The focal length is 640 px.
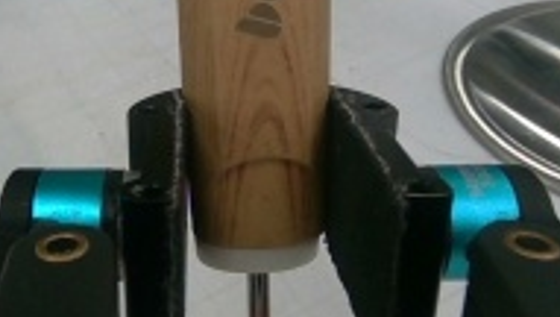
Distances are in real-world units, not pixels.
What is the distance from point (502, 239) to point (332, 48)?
0.802ft

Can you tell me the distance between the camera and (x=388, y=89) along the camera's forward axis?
0.29 m

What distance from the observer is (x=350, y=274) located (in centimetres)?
9.4

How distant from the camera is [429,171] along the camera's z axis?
0.08 meters

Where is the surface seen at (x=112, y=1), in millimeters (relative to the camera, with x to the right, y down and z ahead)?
(-93, -88, 343)

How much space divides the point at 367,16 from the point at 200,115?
0.819ft

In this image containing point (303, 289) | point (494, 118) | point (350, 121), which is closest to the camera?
point (350, 121)

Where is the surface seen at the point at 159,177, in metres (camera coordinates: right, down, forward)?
(-0.015, 0.002, 0.080)

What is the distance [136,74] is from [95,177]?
0.727 feet

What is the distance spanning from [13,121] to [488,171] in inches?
9.10

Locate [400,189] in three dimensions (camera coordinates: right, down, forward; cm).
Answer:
(1.4, 0.3, 7.7)

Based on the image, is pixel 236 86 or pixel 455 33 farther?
pixel 455 33

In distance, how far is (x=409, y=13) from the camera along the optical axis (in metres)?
0.34

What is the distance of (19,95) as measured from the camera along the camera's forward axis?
28.1 centimetres

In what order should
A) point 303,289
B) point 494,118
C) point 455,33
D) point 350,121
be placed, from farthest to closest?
1. point 455,33
2. point 494,118
3. point 303,289
4. point 350,121

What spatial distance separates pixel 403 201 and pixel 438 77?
229 mm

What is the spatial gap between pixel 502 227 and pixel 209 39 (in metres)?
0.05

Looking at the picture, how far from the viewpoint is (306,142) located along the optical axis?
0.10 meters

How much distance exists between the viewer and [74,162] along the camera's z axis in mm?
250

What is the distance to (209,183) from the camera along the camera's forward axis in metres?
0.10

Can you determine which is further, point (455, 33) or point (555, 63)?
point (455, 33)

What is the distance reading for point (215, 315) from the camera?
0.20 m

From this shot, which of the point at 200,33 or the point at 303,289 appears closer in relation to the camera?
the point at 200,33
